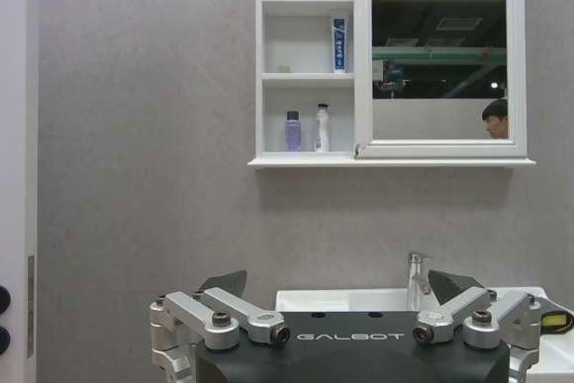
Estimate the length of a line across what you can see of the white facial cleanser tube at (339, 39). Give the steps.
Actual span ≈ 18.6 cm
Edges: (339, 12), (339, 73)
Apparent span = 73 - 12 = 61 px
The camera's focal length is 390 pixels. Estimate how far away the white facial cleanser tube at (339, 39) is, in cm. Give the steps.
Depth = focal length · actual span / apparent span = 390 · 18.6 / 61 = 118.9 cm
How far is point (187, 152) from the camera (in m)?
1.20
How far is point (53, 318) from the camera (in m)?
1.20
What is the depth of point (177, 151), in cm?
120.3
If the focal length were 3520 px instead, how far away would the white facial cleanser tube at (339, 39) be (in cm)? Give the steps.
Depth = focal length · actual span / apparent span = 3520 · 18.6 / 61 = 1073.3 cm
